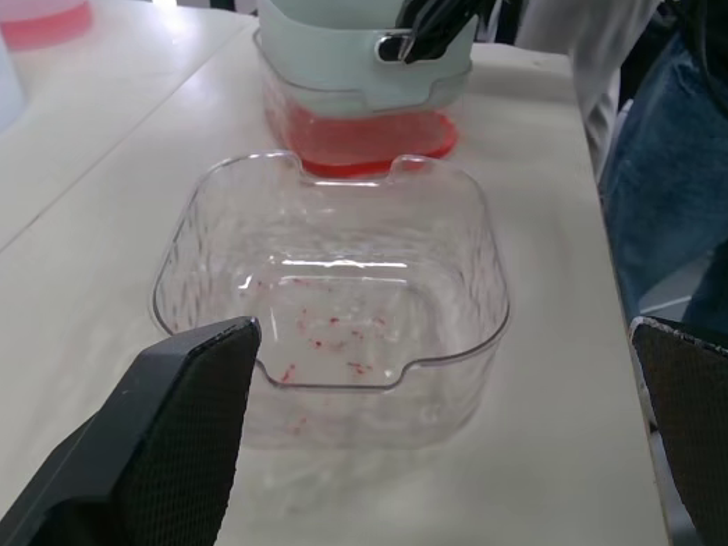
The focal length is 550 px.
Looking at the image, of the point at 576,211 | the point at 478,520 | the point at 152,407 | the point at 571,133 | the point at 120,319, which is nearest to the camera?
the point at 152,407

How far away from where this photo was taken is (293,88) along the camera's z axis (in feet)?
1.26

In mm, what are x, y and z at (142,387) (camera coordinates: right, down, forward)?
(-28, 14, 70)

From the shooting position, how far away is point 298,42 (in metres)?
0.36

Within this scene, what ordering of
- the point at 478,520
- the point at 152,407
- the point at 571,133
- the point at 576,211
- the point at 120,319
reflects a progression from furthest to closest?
the point at 571,133 > the point at 576,211 > the point at 120,319 > the point at 478,520 > the point at 152,407

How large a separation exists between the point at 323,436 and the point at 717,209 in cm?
59.8

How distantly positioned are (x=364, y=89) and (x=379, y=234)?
0.10 meters

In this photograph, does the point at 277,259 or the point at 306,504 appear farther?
the point at 277,259

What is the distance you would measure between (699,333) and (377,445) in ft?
0.63

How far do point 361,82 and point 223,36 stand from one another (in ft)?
1.11

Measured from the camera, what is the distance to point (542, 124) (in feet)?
1.71

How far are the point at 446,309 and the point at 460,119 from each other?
0.839ft

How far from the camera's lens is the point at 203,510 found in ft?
0.24

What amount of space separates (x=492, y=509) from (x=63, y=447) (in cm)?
20.8

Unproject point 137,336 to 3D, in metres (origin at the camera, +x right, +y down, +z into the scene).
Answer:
(-0.119, 0.033, 0.295)

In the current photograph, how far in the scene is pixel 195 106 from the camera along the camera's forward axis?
510 mm

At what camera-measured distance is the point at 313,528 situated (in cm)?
22.4

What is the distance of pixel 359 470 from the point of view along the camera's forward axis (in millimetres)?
244

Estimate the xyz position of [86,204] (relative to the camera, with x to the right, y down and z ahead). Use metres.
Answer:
(-0.192, -0.048, 0.393)

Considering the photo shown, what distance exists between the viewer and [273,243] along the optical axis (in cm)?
35.7

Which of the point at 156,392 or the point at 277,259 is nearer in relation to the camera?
the point at 156,392

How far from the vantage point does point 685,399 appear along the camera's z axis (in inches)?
3.19

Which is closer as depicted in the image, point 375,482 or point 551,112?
point 375,482
